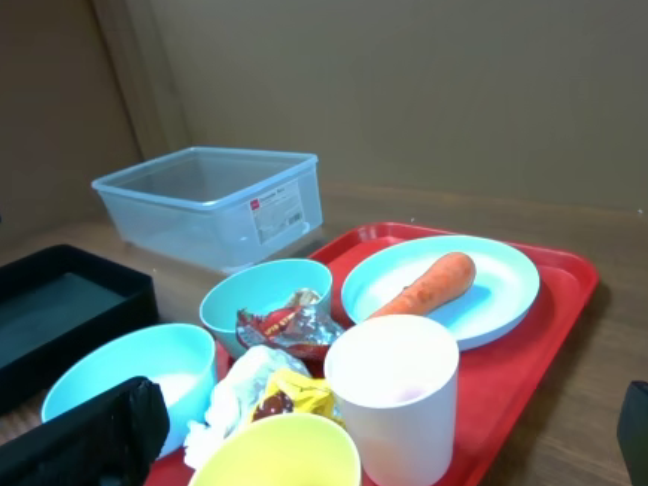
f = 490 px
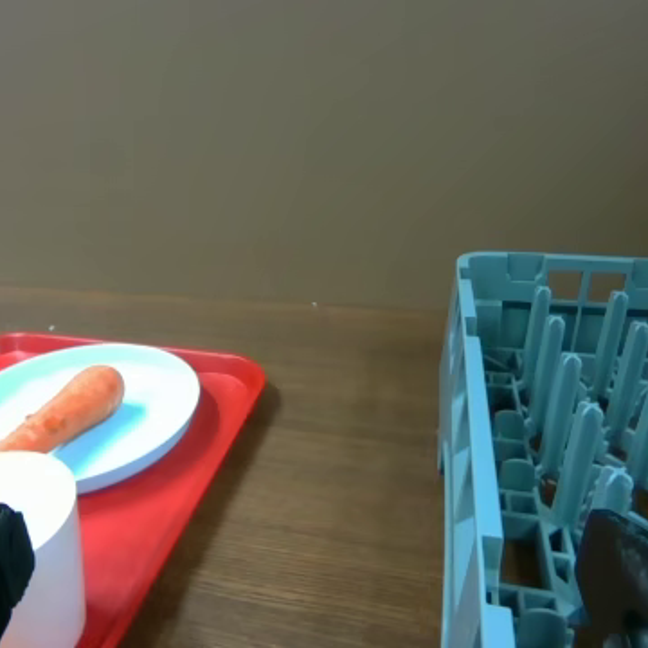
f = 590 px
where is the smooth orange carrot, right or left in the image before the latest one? right
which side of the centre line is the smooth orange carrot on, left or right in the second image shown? left
